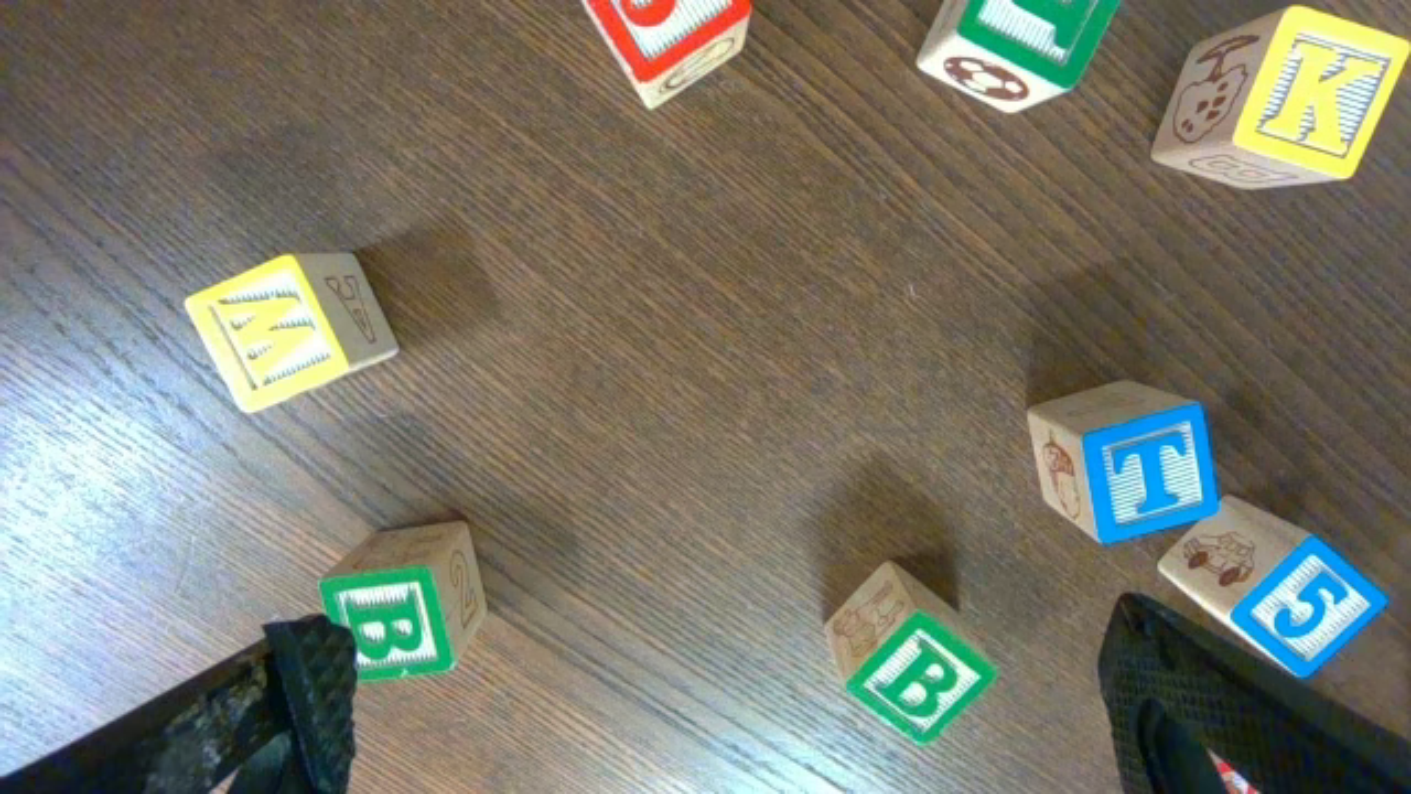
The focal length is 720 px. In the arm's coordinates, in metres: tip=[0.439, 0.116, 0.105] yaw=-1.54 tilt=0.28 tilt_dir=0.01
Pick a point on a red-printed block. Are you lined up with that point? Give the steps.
Red-printed block: at (673, 36)
Where the gripper would land: (701, 447)
Error right in the image ≈ -0.007 m
Error up in the image ≈ 0.100 m
Image right, in the arm's axes = (cos(yaw), sin(yaw)) = (cos(-1.54), sin(-1.54)) = (0.031, -1.000)
Image up, in the arm's axes = (-sin(yaw), cos(yaw)) = (1.000, 0.031)
Move = error right · image right + error up · image up = -0.007 · (0.031, -1.000) + 0.100 · (1.000, 0.031) = (0.100, 0.010) m
Goal = tip + move = (0.439, 0.116) + (0.100, 0.010) = (0.539, 0.126) m
Distance to move = √(0.100² + 0.010²) = 0.100 m
Lined up (within 0.02 m)? 0.100 ≥ 0.02, so no
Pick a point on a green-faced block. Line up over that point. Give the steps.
Green-faced block: at (918, 673)
Where the gripper would land: (701, 447)
Error right in the image ≈ 0.056 m
Error up in the image ≈ -0.053 m
Image right, in the arm's axes = (cos(yaw), sin(yaw)) = (cos(-1.54), sin(-1.54)) = (0.031, -1.000)
Image up, in the arm's axes = (-sin(yaw), cos(yaw)) = (1.000, 0.031)
Move = error right · image right + error up · image up = 0.056 · (0.031, -1.000) + (-0.053) · (1.000, 0.031) = (-0.051, -0.058) m
Goal = tip + move = (0.439, 0.116) + (-0.051, -0.058) = (0.388, 0.058) m
Distance to move = √((-0.051)² + (-0.058)²) = 0.077 m
Lined up to begin with (within 0.02 m)? 0.077 ≥ 0.02, so no
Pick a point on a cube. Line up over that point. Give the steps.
Cube: at (292, 323)
Where the gripper would land: (701, 447)
Error right in the image ≈ -0.097 m
Error up in the image ≈ 0.038 m
Image right, in the arm's axes = (cos(yaw), sin(yaw)) = (cos(-1.54), sin(-1.54)) = (0.031, -1.000)
Image up, in the arm's axes = (-sin(yaw), cos(yaw)) = (1.000, 0.031)
Move = error right · image right + error up · image up = -0.097 · (0.031, -1.000) + 0.038 · (1.000, 0.031) = (0.035, 0.098) m
Goal = tip + move = (0.439, 0.116) + (0.035, 0.098) = (0.474, 0.214) m
Distance to move = √(0.035² + 0.098²) = 0.104 m
Lined up to begin with (within 0.02 m)? 0.104 ≥ 0.02, so no
